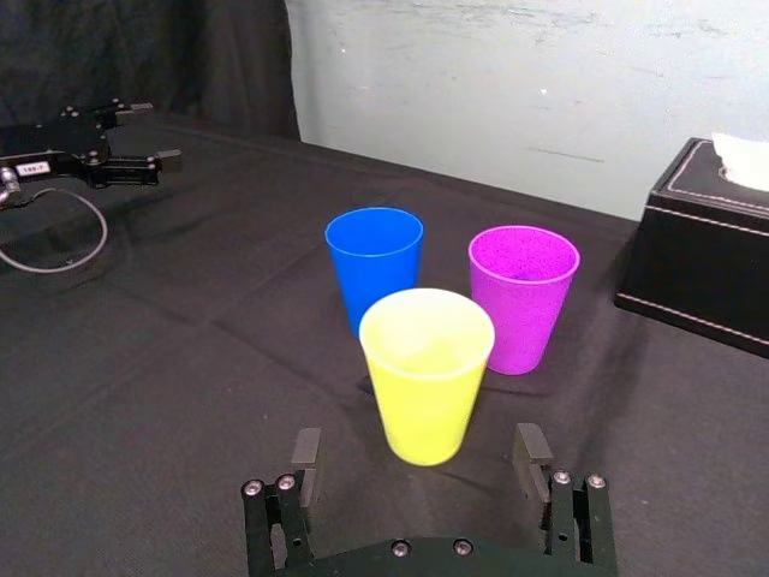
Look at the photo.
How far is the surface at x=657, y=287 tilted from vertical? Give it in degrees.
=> 2
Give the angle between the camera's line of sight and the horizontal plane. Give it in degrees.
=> 36
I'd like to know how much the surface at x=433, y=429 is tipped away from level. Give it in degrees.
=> 81
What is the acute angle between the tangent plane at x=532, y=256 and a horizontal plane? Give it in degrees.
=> 86
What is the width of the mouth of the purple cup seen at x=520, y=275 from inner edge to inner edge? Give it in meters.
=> 0.060
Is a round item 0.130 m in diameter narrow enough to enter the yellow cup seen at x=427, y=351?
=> no
